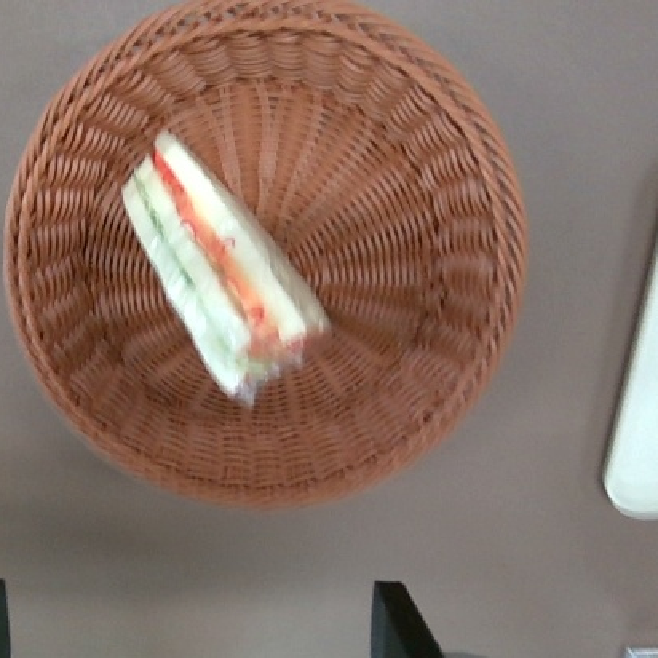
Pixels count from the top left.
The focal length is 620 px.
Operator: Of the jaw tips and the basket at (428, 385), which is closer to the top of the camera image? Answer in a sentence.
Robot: The basket at (428, 385) is closer to the top edge than the jaw tips.
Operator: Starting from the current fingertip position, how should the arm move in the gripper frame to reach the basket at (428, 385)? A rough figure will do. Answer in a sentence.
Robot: The move that takes the tool tip to the basket, in its own frame, is 5 inches right, 1 inch up and 9 inches forward.
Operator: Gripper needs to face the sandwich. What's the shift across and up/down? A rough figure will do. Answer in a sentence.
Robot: In the plane at right angles to the fingers, the tool must move to align with the sandwich by 0 inches right and 4 inches up.
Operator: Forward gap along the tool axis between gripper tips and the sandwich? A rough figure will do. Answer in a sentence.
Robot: Projected onto the approach axis, the distance from the fingertips to the sandwich comes to 6 inches.
